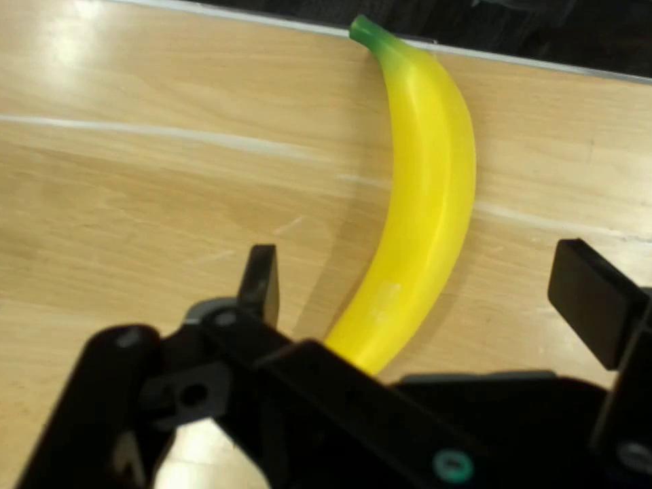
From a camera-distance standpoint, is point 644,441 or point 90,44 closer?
point 644,441

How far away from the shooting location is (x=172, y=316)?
0.278 metres

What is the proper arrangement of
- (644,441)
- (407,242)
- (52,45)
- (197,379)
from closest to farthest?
(644,441)
(197,379)
(407,242)
(52,45)

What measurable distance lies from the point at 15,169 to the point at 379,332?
213 mm

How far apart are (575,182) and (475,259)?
6.0 centimetres

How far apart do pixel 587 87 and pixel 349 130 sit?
0.111 metres

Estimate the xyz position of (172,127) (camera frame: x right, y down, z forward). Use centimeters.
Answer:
(-7.9, -6.0, 25.9)

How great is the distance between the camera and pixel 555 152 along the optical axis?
0.761 ft

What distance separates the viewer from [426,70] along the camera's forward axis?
0.209m

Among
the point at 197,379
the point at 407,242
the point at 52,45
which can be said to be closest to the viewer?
the point at 197,379

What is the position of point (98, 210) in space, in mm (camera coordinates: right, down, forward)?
(-122, -18, 273)

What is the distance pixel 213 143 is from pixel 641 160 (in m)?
0.207

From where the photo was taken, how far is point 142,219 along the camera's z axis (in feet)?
0.886

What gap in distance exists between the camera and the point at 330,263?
10.24 inches

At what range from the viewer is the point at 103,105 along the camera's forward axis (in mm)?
263

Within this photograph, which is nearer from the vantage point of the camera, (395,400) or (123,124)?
(395,400)

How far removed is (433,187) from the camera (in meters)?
0.208

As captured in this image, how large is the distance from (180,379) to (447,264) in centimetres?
14.7

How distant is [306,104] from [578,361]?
190mm

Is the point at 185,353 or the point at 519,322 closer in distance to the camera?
the point at 185,353

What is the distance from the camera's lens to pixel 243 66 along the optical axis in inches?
9.79

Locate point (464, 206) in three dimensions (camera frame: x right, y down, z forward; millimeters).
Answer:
(61, -17, 215)

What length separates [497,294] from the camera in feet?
0.821
